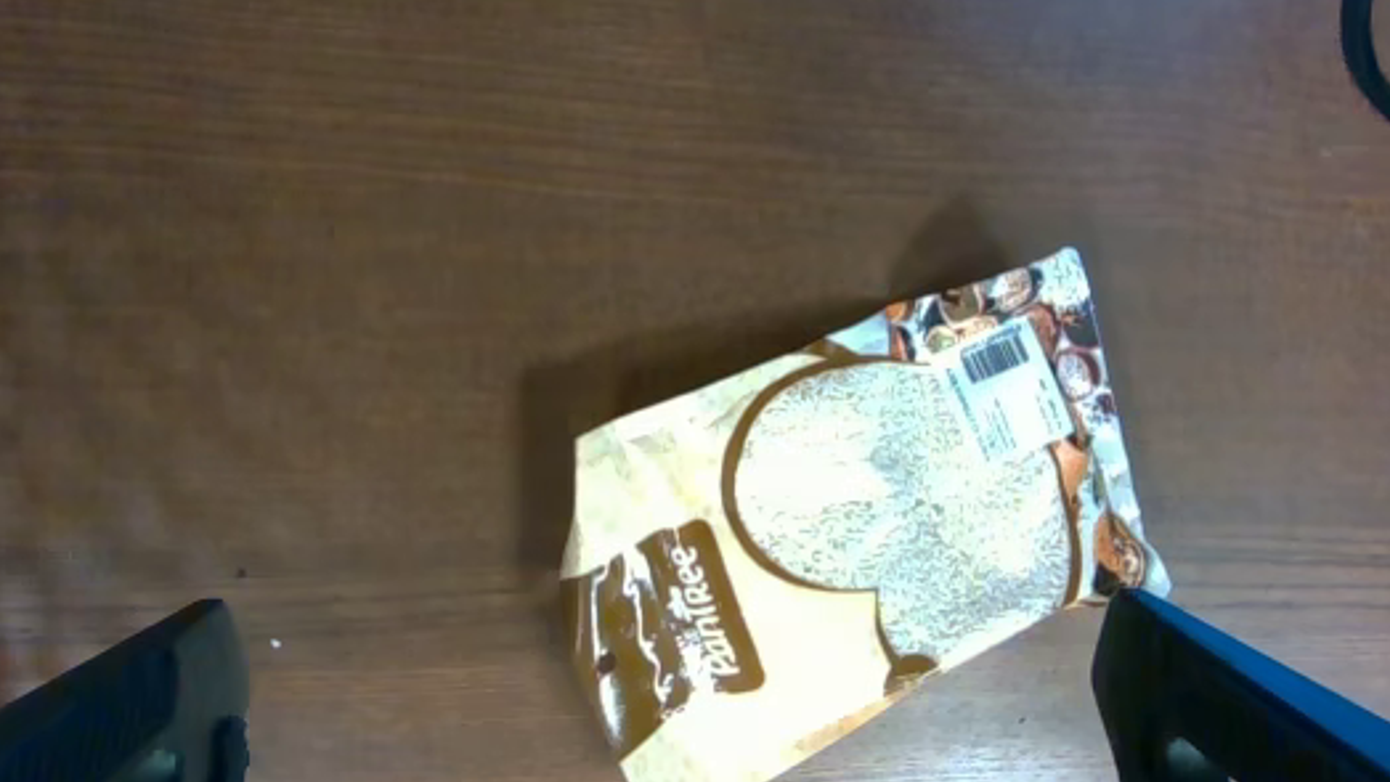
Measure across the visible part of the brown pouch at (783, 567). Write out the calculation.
True span ≈ 22.9 cm
Edges: (575, 654), (1121, 428)
Apparent span = √((1121 - 575)² + (654 - 428)²) = 591 px
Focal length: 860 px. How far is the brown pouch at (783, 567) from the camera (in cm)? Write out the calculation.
Depth = focal length × true span / apparent span = 860 × 22.9 / 591 = 33.3 cm
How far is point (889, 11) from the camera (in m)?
0.335
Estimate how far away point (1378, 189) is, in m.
0.375
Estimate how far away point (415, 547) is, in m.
0.318
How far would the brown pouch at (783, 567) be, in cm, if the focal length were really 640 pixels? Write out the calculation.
Depth = focal length × true span / apparent span = 640 × 22.9 / 591 = 24.8 cm
